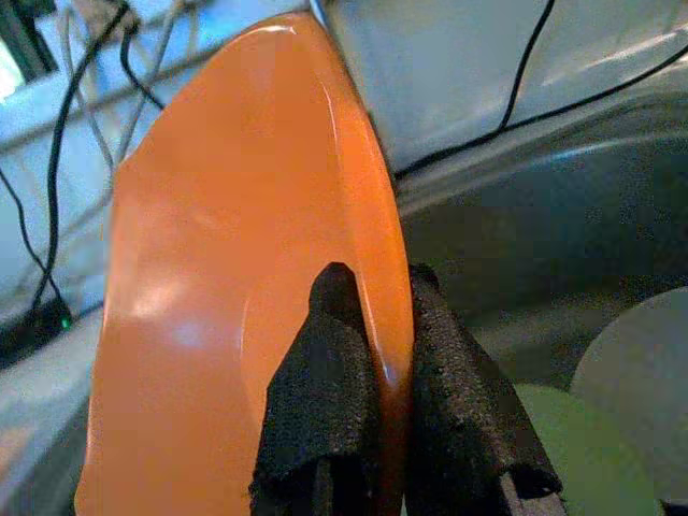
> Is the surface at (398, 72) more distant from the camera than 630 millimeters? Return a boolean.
False
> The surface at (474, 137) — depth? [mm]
480 millimeters from the camera.
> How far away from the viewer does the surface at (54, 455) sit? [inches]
About 10 inches.
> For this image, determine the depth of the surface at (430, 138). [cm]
I'd say 49 centimeters.
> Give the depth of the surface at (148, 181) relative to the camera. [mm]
The camera is 202 millimeters from the surface at (148, 181).
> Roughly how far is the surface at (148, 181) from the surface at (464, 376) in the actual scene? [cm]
Straight line: 19 centimeters.
